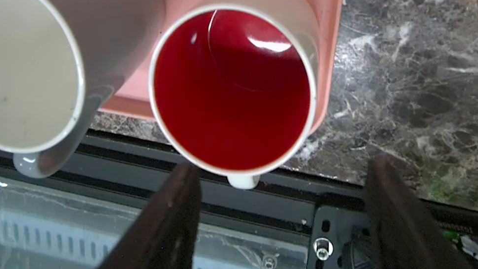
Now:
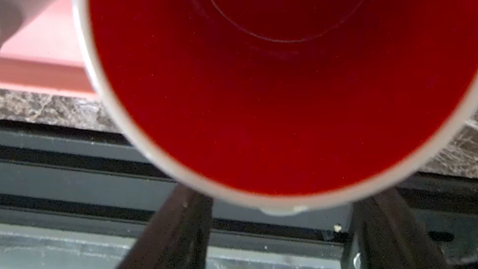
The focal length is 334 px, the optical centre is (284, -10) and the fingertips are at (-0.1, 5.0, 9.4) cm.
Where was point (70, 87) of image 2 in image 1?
[138, 113]
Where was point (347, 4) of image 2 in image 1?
[296, 71]
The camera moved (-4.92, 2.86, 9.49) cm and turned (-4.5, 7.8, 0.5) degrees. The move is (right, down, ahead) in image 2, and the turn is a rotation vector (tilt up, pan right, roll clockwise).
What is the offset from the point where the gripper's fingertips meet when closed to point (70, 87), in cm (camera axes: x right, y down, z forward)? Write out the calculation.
Match in image 1: (138, 113)
Lens distortion: small
Corrected for the turn = (138, 113) rotated by (4.5, -7.8, -0.5) degrees = (86, 93)
Parallax in x = 86 - 70 = 16 px
Pixels from centre = 86 - 284 = -198 px
Depth = (focal length * move right - pixels from centre * move ahead) / parallax = (334 * (-4.92) - (-198) * 9.49) / 16 = (-1643.28 - (-1879.02)) / 16 = 235.74 / 16 = 14.7 cm
Right of the camera: about -9.4 cm
Down from the camera: about 4.0 cm
From the fingertips = (right, down, depth) - fingertips = (-9.4, 4.0, 14.7) - (-0.1, 5.0, 9.4) = (-9.3, -1.0, 5.3) cm
Is that point where the fingertips would close? no
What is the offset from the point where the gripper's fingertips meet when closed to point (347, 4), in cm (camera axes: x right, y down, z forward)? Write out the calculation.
Match in image 1: (296, 71)
Lens distortion: small
Corrected for the turn = (296, 71) rotated by (4.5, -7.8, -0.5) degrees = (251, 44)
Parallax in x = 251 - 347 = -96 px
Pixels from centre = 251 - 284 = -33 px
Depth = (focal length * move right - pixels from centre * move ahead) / parallax = (334 * (-4.92) - (-33) * 9.49) / (-96) = (-1643.28 - (-313.17)) / (-96) = -1330.11 / (-96) = 13.9 cm
Right of the camera = (x - centre x) * depth / focal length = (347 - 284) * 13.9 / 334 = 2.6 cm
Down from the camera = (y - centre y) * depth / focal length = (4 - (-10)) * 13.9 / 334 = 0.6 cm
From the fingertips = (right, down, depth) - fingertips = (2.6, 0.6, 13.9) - (-0.1, 5.0, 9.4) = (2.7, -4.4, 4.5) cm
Is that point where the fingertips would close? no
